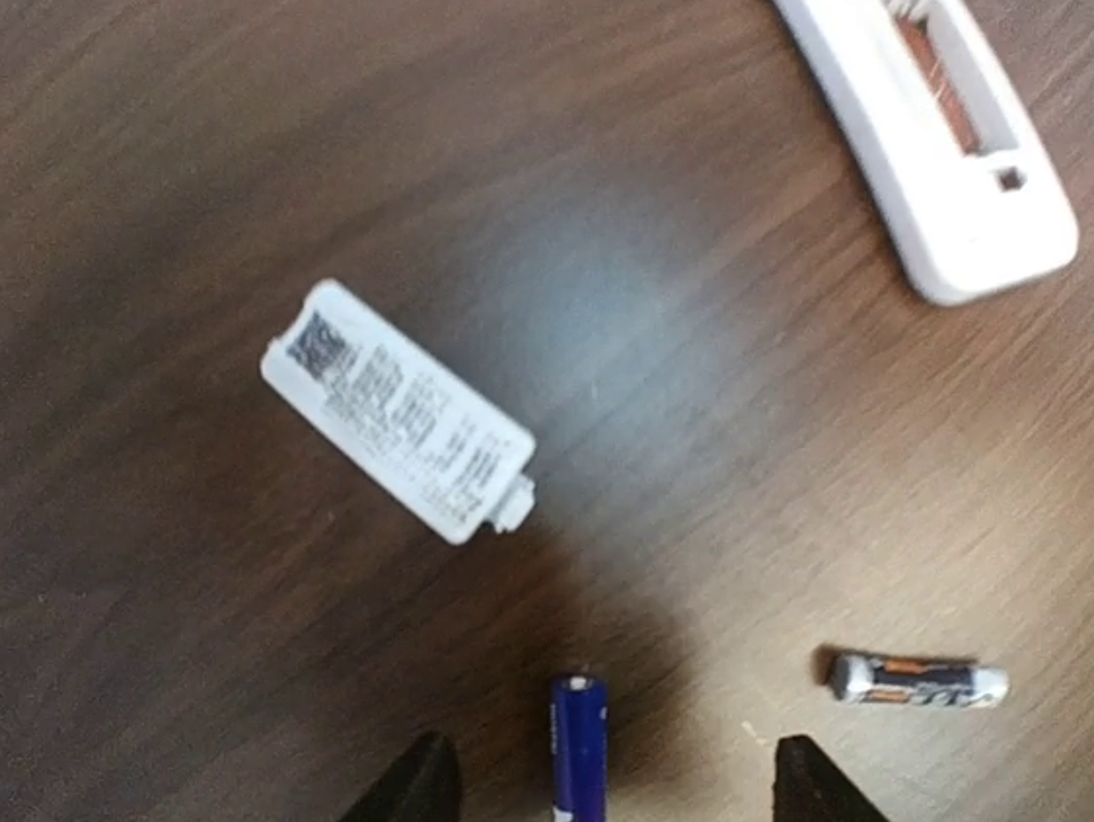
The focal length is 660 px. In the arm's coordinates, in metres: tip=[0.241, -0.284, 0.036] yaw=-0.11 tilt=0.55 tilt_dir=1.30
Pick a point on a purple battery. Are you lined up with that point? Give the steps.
Purple battery: pixel (581, 696)
Going straight down, the gripper lands at: (604, 727)
Error right in the image ≈ -0.005 m
Error up in the image ≈ 0.007 m
Image right, in the arm's axes = (cos(yaw), sin(yaw)) = (cos(-0.11), sin(-0.11)) = (0.994, -0.110)
Image up, in the arm's axes = (-sin(yaw), cos(yaw)) = (0.110, 0.994)
Move = error right × image right + error up × image up = -0.005 × (0.994, -0.110) + 0.007 × (0.110, 0.994) = (-0.004, 0.008) m
Target = tip + move = (0.241, -0.284) + (-0.004, 0.008) = (0.237, -0.276) m
Length of the move = √((-0.004)² + 0.008²) = 0.009 m
Lined up (within 0.02 m)? 0.009 < 0.02, so yes
